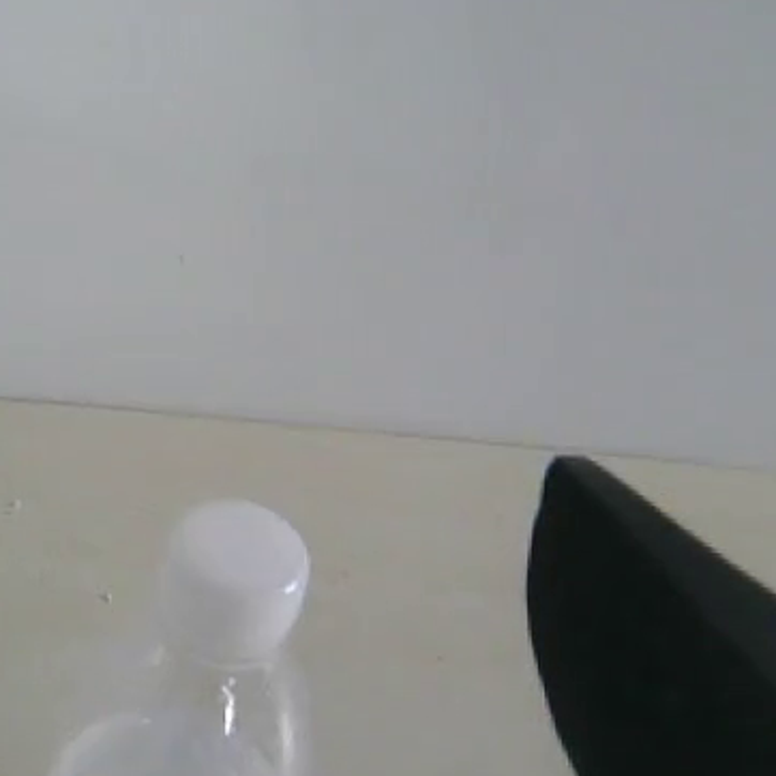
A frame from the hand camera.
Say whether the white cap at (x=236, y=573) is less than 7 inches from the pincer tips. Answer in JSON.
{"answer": true}
